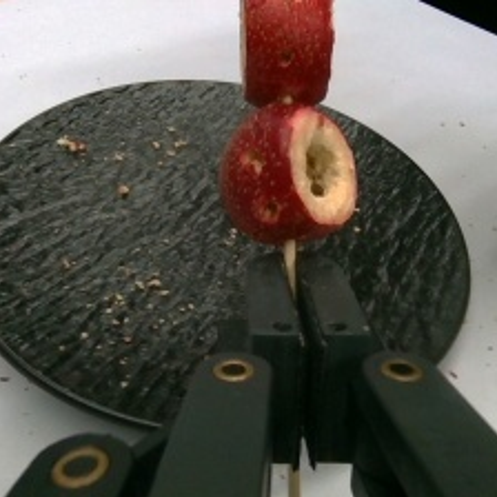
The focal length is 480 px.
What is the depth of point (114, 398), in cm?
14.0
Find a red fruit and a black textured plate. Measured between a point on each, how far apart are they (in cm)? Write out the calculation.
Red fruit: at (287, 165), depth ≈ 7.8 cm
Black textured plate: at (100, 276), depth ≈ 18.4 cm
Offset across the image ≈ 6.4 cm
Depth offset = 18.4 - 7.8 = 10.6 cm
Straight-line distance = sqrt(offset across the image^2 + depth offset^2) = sqrt(6.4^2 + 10.6^2) = 12.4 cm
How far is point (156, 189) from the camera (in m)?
0.225
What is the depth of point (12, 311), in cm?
15.8
